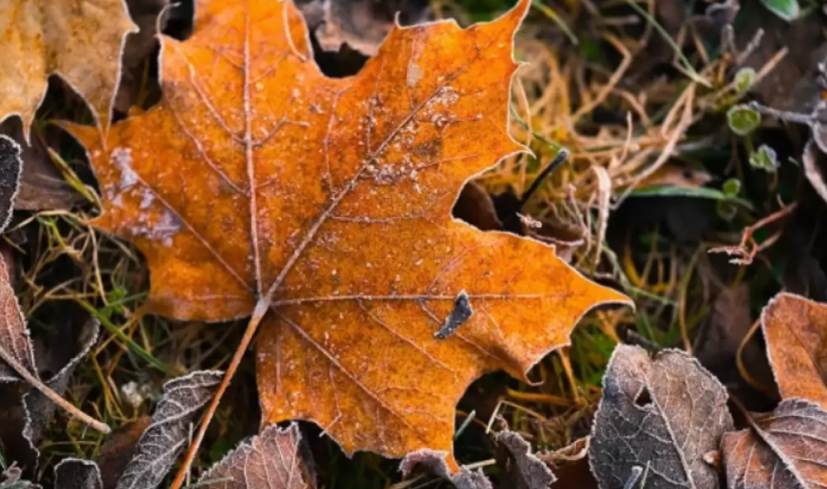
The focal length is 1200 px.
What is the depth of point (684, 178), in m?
0.29
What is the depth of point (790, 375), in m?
0.27
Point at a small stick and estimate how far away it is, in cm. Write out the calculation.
Location: (749, 241)
Endpoints: (729, 260), (794, 202)
Span in the image = sqrt((794 - 729)**2 + (260 - 202)**2) = 87 px
True span ~ 2.0 cm
Distance = focal length * true span / span in the image = 1200 * 2.0 / 87 = 27.6 cm
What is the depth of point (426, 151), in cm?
25.0
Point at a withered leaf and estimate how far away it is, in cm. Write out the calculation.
Location: (56, 384)
Endpoints: (25, 435), (96, 321)
Span in the image = sqrt((96 - 25)**2 + (435 - 321)**2) = 134 px
True span ~ 2.8 cm
Distance = focal length * true span / span in the image = 1200 * 2.8 / 134 = 25.1 cm
